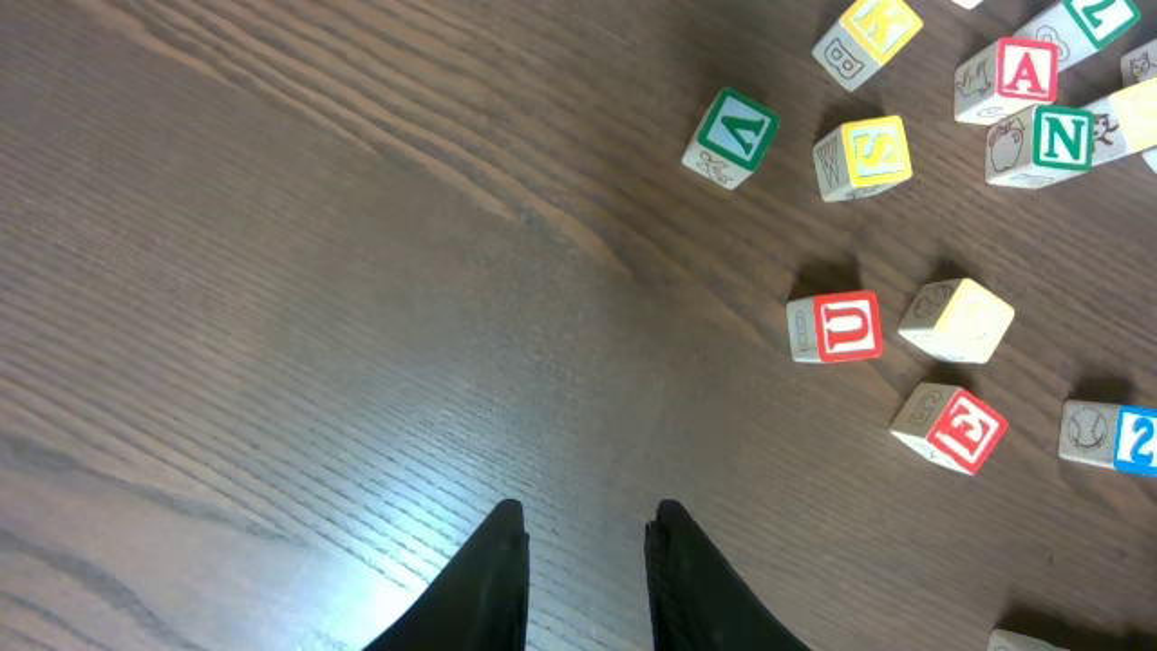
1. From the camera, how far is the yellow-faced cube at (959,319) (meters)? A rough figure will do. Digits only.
0.27
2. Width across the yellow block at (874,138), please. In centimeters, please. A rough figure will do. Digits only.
3
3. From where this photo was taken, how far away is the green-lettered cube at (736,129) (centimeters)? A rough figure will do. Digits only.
26
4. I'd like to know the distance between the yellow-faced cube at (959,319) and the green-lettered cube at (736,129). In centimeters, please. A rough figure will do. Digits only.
13
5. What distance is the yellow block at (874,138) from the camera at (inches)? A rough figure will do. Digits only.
10
